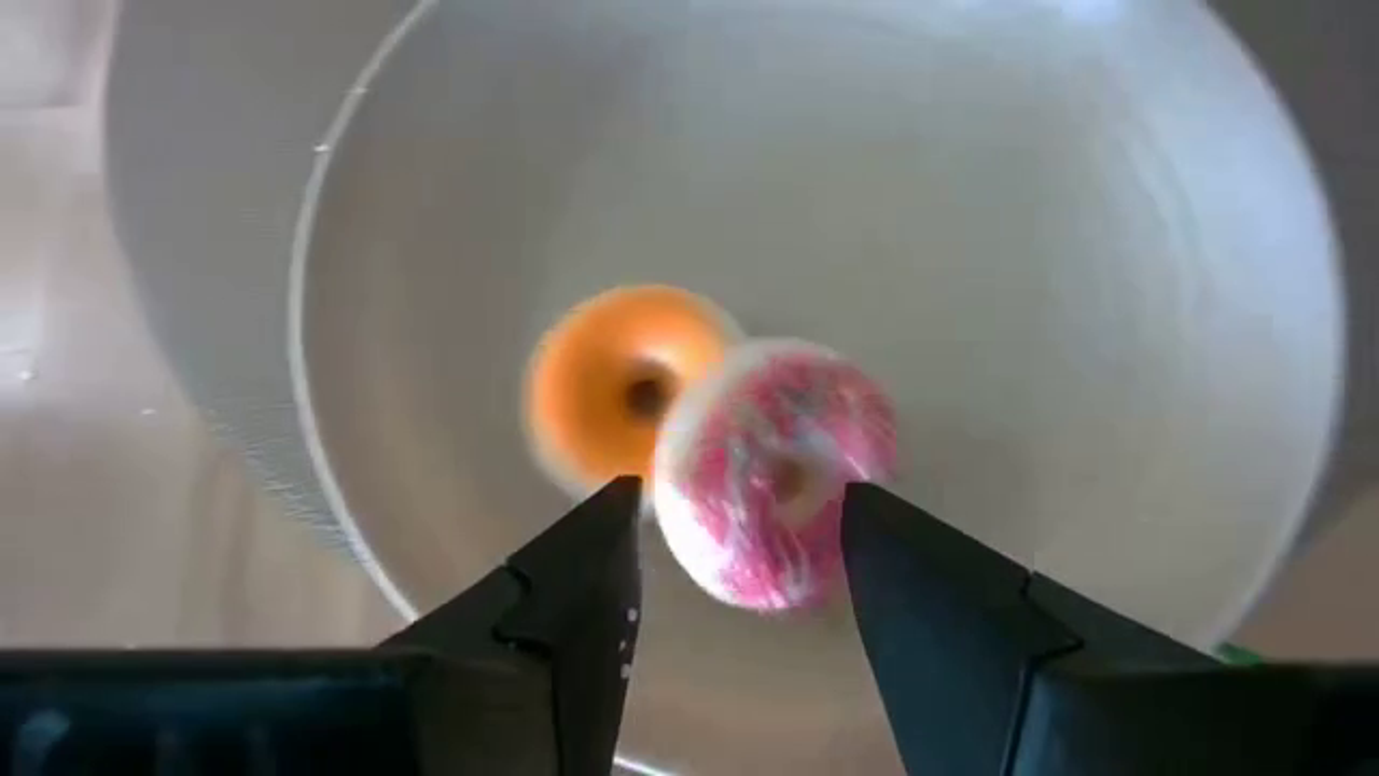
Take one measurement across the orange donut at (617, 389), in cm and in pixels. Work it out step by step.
True size ≈ 4.5 cm
Opposite edges: (551, 475), (669, 287)
Size in the image = √((669 − 551)² + (475 − 287)²) = 222 px
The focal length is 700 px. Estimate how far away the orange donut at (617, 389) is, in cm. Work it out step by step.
Depth = focal length × true size / size in the image = 700 × 4.5 / 222 = 14.2 cm
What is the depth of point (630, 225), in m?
0.16
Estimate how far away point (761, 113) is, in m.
0.17
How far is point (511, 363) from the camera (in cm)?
15.4
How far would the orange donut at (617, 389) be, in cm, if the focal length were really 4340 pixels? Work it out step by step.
Depth = focal length × true size / size in the image = 4340 × 4.5 / 222 = 88.0 cm
